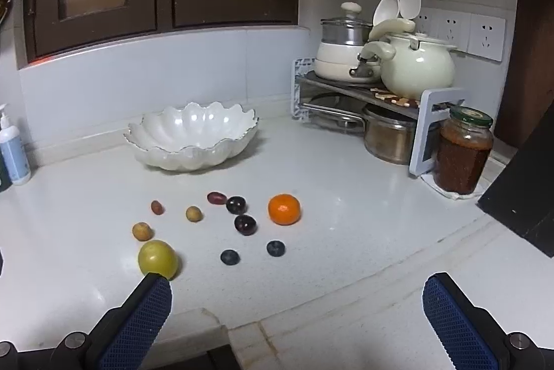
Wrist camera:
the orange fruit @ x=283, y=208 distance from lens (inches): 16.2
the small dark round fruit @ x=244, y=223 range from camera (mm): 393
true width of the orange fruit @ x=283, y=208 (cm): 4.5
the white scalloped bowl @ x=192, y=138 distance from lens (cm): 67.3
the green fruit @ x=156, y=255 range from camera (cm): 30.5
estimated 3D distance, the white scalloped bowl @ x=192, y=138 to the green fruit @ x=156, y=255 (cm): 41.9
